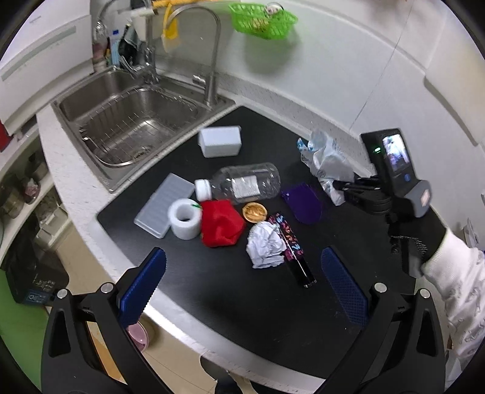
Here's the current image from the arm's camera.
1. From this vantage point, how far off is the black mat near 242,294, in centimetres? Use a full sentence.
The estimated depth of the black mat near 242,294 from the camera is 23.0 cm.
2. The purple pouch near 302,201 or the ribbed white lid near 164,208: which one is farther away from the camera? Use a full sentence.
Out of the purple pouch near 302,201 and the ribbed white lid near 164,208, the one further from the camera is the purple pouch.
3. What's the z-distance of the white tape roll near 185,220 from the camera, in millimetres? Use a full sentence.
In this image, the depth of the white tape roll near 185,220 is roughly 245 mm.
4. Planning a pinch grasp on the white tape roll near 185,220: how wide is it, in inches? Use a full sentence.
The width of the white tape roll near 185,220 is 1.7 in.
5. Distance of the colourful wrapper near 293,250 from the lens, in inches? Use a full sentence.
The camera sees the colourful wrapper near 293,250 at a depth of 10.0 in.
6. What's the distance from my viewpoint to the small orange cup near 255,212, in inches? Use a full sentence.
In this image, the depth of the small orange cup near 255,212 is roughly 11.6 in.
